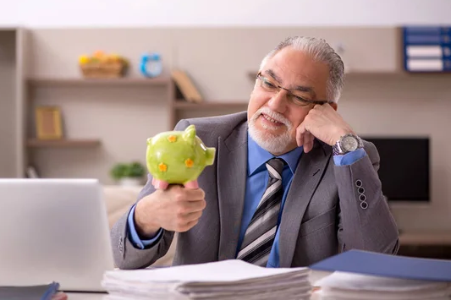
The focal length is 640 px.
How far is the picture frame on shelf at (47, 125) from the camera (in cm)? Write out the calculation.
Opposite edges: (49, 106), (49, 139)
Real span ≈ 27.3 cm
Apparent span = 139 − 106 = 33 px
Distance from the camera = focal length × real span / apparent span = 640 × 27.3 / 33 = 529.5 cm
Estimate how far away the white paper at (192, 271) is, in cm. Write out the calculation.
Opposite edges: (104, 278), (306, 268)
Real span ≈ 32.8 cm
Apparent span = √((306 − 104)² + (278 − 268)²) = 202 px
Distance from the camera = focal length × real span / apparent span = 640 × 32.8 / 202 = 103.9 cm
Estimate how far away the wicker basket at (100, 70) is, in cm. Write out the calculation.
Opposite edges: (80, 69), (126, 68)
Real span ≈ 37.0 cm
Apparent span = √((126 − 80)² + (69 − 68)²) = 46 px
Distance from the camera = focal length × real span / apparent span = 640 × 37.0 / 46 = 514.8 cm
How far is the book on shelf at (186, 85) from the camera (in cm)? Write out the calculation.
Opposite edges: (175, 69), (196, 102)
Real span ≈ 31.5 cm
Apparent span = √((196 − 175)² + (102 − 69)²) = 39 px
Distance from the camera = focal length × real span / apparent span = 640 × 31.5 / 39 = 516.9 cm
